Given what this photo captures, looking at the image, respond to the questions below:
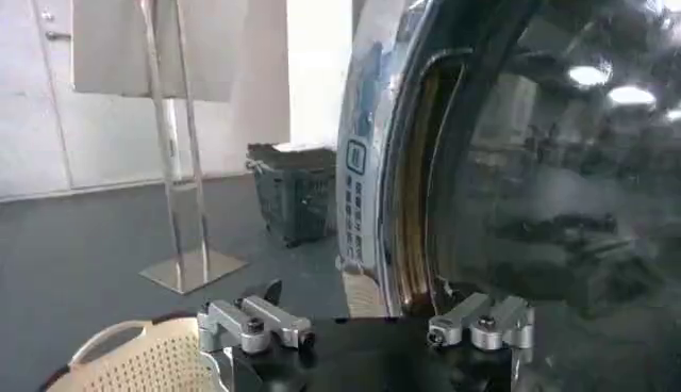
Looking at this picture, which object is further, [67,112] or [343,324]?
[67,112]

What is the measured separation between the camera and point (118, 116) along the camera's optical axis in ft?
8.508

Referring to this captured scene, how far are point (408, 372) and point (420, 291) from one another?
0.574 ft

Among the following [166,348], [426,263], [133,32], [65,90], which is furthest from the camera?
[65,90]

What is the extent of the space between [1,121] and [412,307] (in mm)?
3115

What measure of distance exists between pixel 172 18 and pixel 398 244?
3.938 feet

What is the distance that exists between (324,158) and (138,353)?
3.811 feet

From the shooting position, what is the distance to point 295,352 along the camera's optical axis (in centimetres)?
12.7

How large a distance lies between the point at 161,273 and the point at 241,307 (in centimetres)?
134.4

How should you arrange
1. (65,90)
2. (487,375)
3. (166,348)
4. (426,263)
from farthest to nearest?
(65,90) > (166,348) > (426,263) > (487,375)

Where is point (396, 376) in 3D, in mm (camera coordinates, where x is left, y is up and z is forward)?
(-17, -56, 114)

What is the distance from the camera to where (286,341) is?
0.133 m

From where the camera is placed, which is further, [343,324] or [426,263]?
[426,263]

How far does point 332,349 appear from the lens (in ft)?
0.424

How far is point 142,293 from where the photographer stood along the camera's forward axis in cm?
119.0

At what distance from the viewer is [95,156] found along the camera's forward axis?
2.555m

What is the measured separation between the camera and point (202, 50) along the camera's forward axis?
1.219m

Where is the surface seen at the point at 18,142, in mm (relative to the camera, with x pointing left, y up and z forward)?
(2190, 407, 2343)

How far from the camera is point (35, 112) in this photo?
7.752ft

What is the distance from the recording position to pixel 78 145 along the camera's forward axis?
2499 mm

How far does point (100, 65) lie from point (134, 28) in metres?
0.151

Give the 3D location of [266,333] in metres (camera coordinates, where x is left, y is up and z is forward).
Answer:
(0.029, -0.049, 0.132)

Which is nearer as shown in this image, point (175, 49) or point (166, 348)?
point (166, 348)
